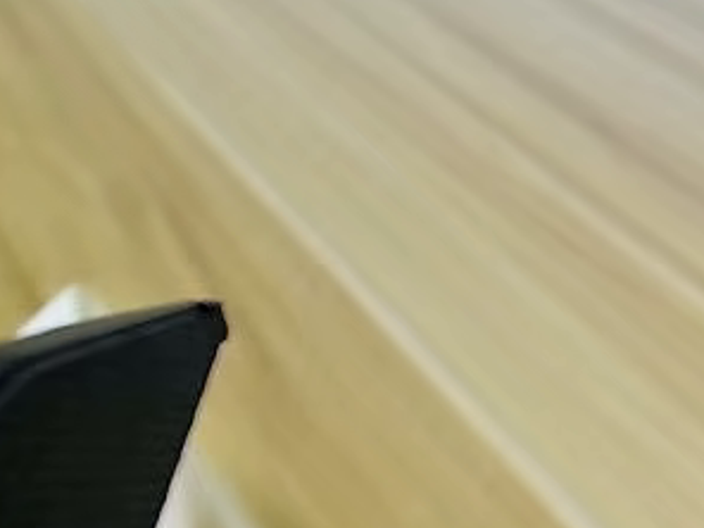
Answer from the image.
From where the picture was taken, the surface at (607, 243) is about 28.6 cm away.
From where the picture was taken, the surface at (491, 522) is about 17.9 cm away.
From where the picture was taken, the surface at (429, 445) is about 19.7 cm away.
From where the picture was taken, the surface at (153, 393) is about 8.7 cm away.
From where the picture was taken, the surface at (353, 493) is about 18.3 cm away.
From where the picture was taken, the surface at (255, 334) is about 22.3 cm away.
